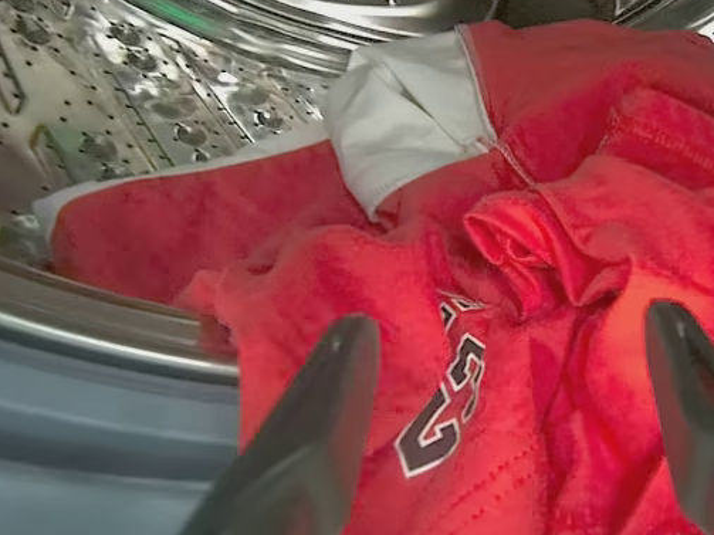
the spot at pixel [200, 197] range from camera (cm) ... 26.9
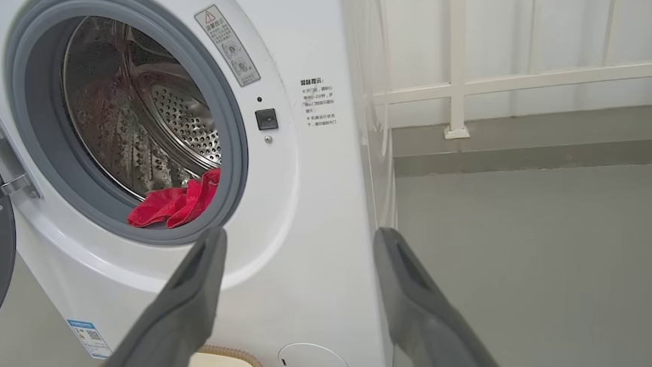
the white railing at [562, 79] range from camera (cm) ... 102.6
